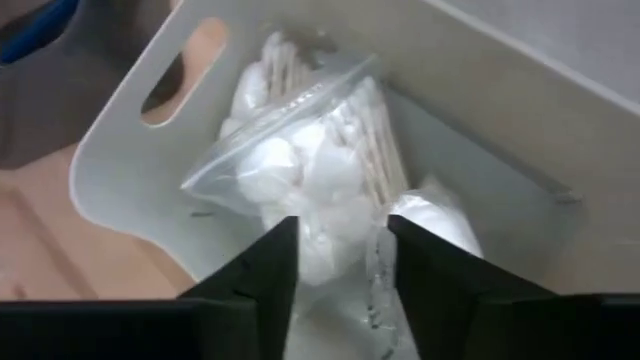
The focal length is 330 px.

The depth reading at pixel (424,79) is 144 millimetres.
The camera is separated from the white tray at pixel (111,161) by 141 millimetres.
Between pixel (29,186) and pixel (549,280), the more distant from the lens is pixel (29,186).
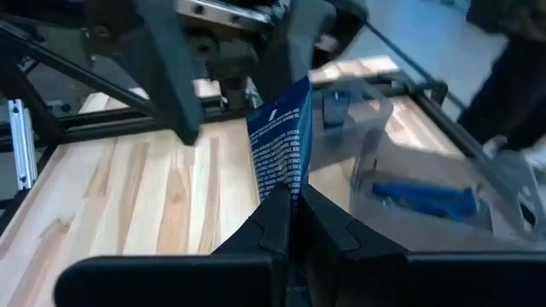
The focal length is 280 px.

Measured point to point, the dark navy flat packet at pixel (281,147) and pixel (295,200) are 25 millimetres apart.
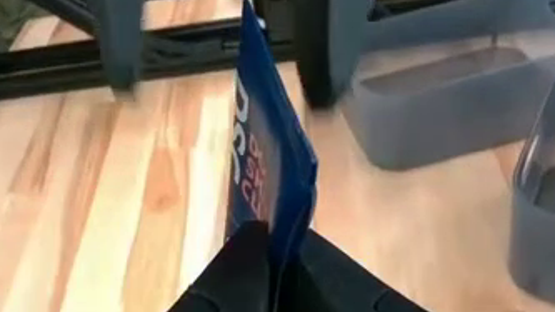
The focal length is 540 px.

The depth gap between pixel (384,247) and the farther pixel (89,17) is 137 millimetres.
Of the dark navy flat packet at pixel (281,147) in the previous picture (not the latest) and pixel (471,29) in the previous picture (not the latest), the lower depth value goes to the dark navy flat packet at pixel (281,147) in the previous picture (not the latest).
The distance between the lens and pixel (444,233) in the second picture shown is 294 millimetres.
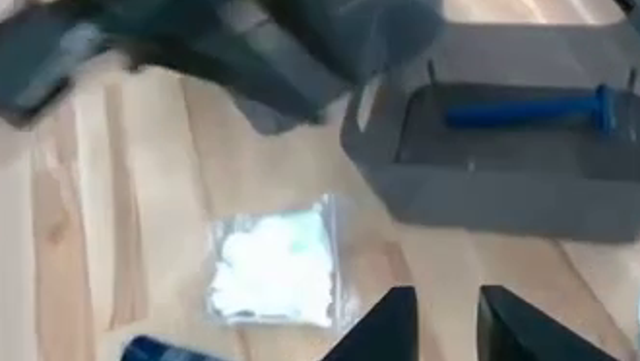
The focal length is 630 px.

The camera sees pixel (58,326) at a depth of 465 millimetres.
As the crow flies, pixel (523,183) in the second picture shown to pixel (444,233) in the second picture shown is 129 millimetres.
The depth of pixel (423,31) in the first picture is 117 millimetres.
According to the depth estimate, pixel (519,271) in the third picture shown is 343 millimetres from the camera.
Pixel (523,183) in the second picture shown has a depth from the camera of 327 millimetres.
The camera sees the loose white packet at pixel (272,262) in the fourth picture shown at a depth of 413 millimetres.
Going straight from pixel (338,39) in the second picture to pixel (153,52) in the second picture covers 129 millimetres.
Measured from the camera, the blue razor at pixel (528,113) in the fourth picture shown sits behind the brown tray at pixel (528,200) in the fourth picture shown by 79 millimetres.
